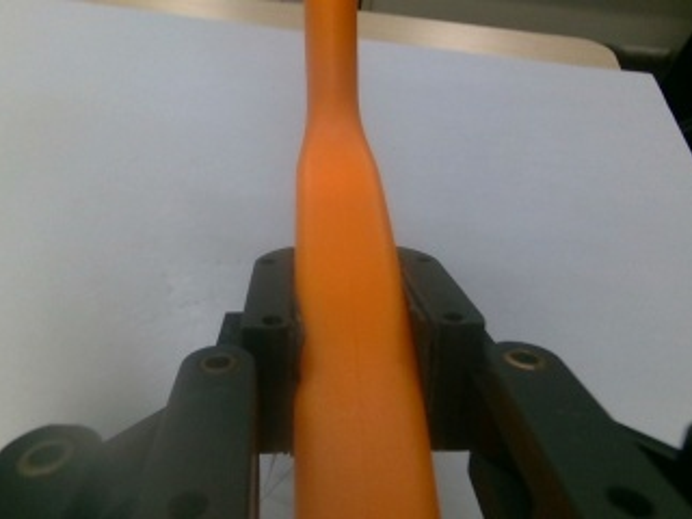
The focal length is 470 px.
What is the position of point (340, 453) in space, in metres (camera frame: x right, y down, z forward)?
(-0.001, 0.030, 0.073)

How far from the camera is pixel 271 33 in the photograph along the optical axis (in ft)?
1.064

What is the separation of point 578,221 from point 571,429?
0.596 feet

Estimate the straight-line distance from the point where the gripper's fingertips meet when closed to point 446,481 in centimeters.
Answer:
6.4

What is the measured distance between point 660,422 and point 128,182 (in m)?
0.226

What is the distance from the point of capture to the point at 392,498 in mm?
69

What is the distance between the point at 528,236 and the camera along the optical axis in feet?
0.689

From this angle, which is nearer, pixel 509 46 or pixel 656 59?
pixel 509 46

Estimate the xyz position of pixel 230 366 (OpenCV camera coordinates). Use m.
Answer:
(-0.017, 0.016, 0.069)

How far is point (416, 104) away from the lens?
0.900ft

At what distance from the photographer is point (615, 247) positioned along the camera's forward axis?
21.0 cm

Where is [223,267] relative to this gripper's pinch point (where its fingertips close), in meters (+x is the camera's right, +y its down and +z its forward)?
(-0.046, -0.003, 0.071)

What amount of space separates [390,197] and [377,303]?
0.440 ft

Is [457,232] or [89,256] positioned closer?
[89,256]

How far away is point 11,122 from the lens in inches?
9.29

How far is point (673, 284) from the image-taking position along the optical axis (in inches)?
7.84

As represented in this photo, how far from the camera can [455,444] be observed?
0.268ft

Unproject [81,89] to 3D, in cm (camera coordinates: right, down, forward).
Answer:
(-15.6, -10.0, 26.2)

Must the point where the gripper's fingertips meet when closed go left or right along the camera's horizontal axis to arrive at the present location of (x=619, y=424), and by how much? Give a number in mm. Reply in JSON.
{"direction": "right", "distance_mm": 35}

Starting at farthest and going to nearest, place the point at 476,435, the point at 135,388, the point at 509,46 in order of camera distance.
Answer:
the point at 509,46, the point at 135,388, the point at 476,435

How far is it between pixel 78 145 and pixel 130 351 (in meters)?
0.130

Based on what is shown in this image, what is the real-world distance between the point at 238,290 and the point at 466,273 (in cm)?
9.0

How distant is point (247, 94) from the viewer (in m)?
0.271

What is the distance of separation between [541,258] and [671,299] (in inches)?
1.90

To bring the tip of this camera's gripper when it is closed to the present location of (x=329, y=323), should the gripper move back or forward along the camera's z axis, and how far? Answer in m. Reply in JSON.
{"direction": "back", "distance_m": 0.025}

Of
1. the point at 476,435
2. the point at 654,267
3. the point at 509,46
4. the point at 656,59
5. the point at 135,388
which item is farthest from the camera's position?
the point at 656,59

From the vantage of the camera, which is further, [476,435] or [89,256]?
[89,256]
